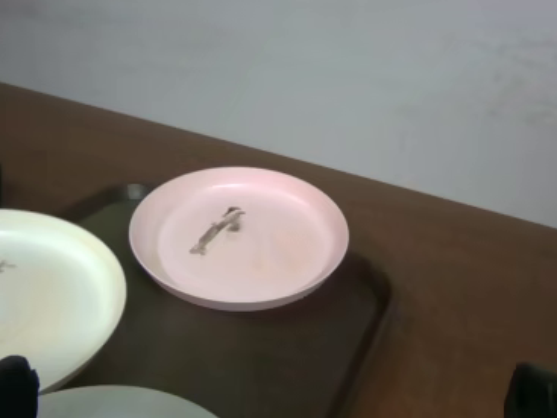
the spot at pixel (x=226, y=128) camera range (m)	0.681
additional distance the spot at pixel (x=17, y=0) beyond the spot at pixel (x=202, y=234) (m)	0.276
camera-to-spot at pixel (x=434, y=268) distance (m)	0.466
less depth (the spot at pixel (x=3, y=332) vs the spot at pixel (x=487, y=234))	spot at pixel (x=3, y=332)
